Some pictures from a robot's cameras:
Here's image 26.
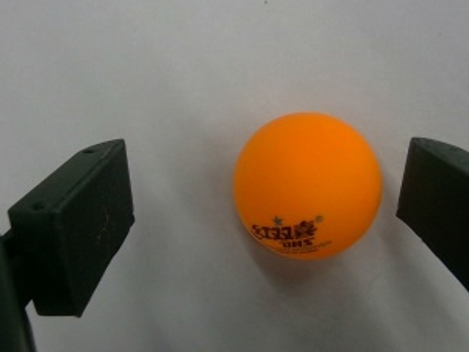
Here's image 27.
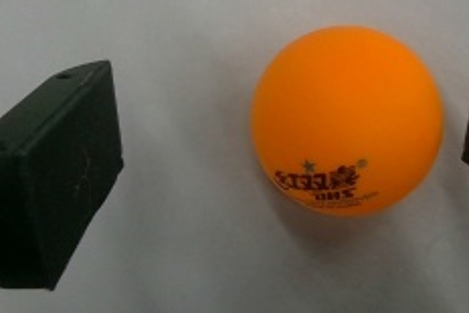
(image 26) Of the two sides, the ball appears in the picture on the right.
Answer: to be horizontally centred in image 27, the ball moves left.
